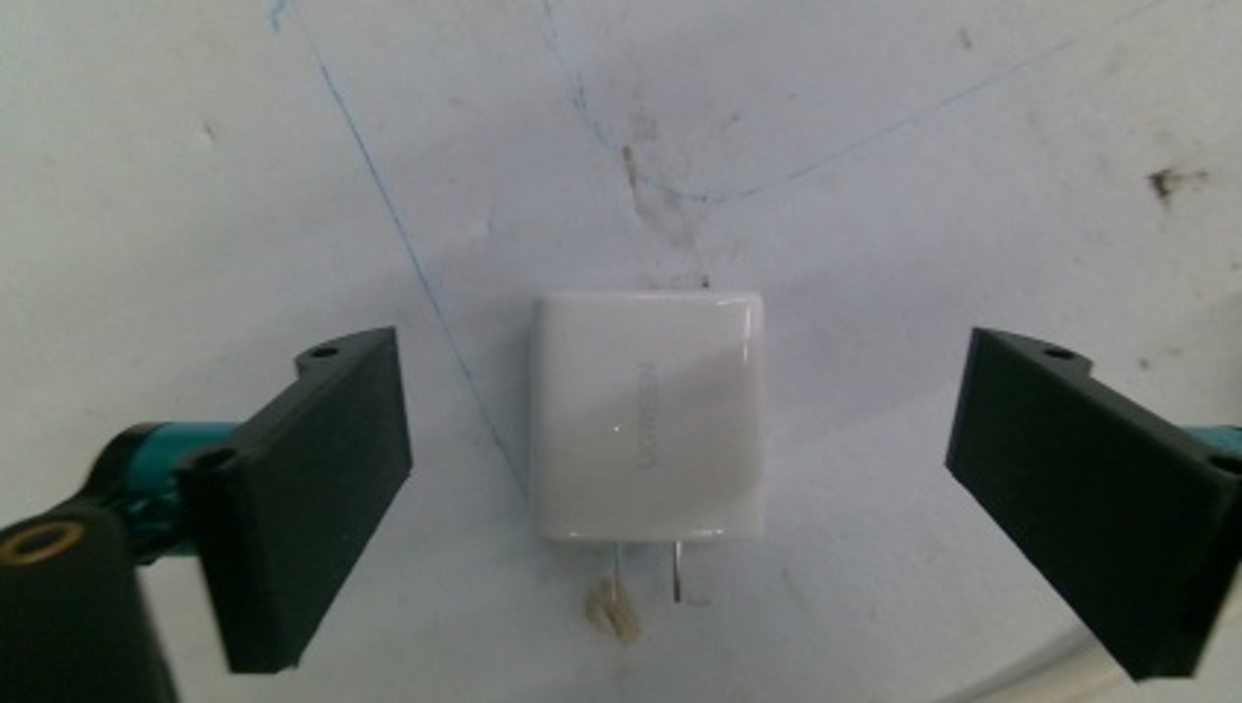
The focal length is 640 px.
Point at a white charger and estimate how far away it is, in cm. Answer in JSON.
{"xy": [645, 358], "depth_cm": 12.2}
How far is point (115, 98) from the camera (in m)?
0.156
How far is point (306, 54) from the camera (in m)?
0.155
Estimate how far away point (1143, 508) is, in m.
0.068
